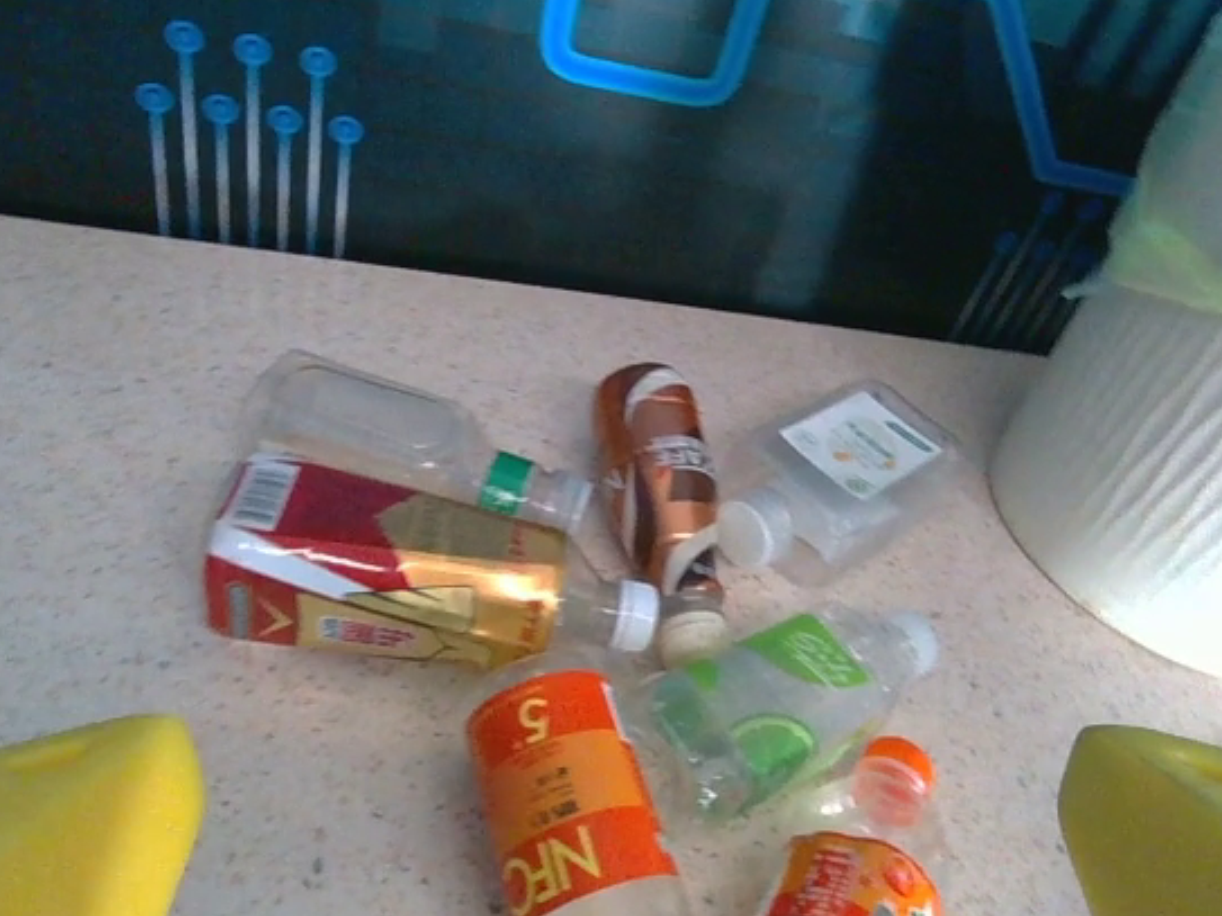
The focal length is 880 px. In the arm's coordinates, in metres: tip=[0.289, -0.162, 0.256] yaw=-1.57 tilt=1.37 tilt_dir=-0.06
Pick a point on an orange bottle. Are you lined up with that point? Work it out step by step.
Orange bottle: at (572, 809)
Spot straight below the gripper: below the picture
Error right in the picture ≈ 0.032 m
Error up in the picture ≈ 0.095 m
Picture right, in the arm's axes = (cos(yaw), sin(yaw)) = (cos(-1.57), sin(-1.57)) = (0.001, -1.000)
Picture up, in the arm's axes = (-sin(yaw), cos(yaw)) = (1.000, 0.001)
Move = error right × picture right + error up × picture up = 0.032 × (0.001, -1.000) + 0.095 × (1.000, 0.001) = (0.095, -0.032) m
New position = tip + move = (0.289, -0.162) + (0.095, -0.032) = (0.384, -0.194) m
Length of the move = √(0.095² + (-0.032)²) = 0.100 m
Lined up (within 0.02 m)? 0.100 ≥ 0.02, so no
